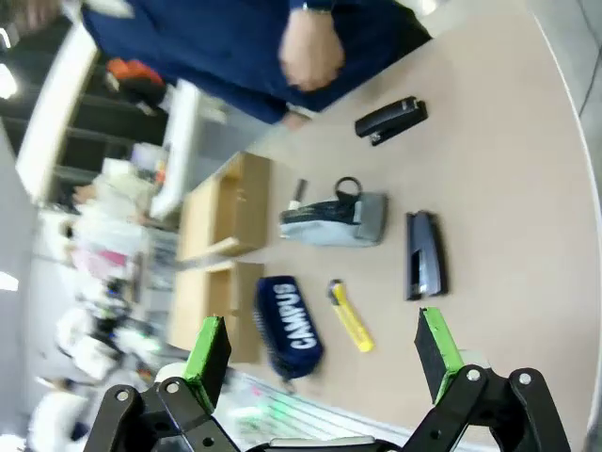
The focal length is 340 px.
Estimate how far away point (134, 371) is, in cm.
256.0
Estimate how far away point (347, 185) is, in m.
0.62
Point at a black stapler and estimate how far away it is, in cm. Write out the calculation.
Location: (427, 275)
Edges: (427, 212), (427, 295)
Apparent size = 295 - 212 = 83 px
Real size ≈ 11.2 cm
Depth = focal length * real size / apparent size = 340 * 11.2 / 83 = 45.9 cm
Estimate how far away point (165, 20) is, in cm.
51.0
